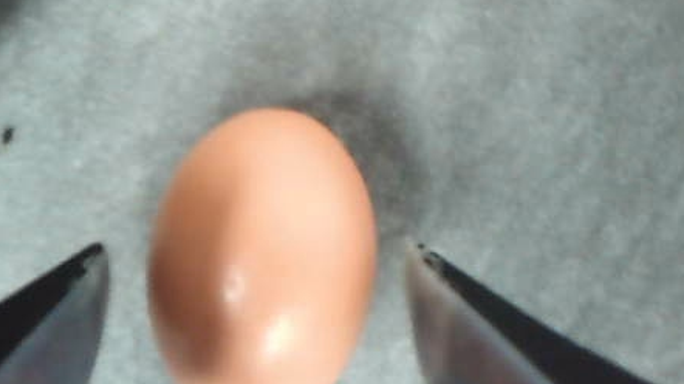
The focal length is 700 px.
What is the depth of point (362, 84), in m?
0.16
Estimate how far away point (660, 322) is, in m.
0.15
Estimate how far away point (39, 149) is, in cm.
15.9
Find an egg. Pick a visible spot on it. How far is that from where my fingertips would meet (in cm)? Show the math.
Where the fingertips would meet: pixel (268, 261), depth ≈ 13.4 cm
Egg: pixel (262, 267), depth ≈ 11.8 cm
Ahead = object depth - fingertip depth = 11.8 - 13.4 = -1.6 cm
Right of the fingertips ≈ -0.1 cm
Down from the fingertips ≈ -0.2 cm
Distance = √(ahead² + right² + down²) = √((-1.6)² + (-0.1)² + (-0.2)²) = 1.6 cm
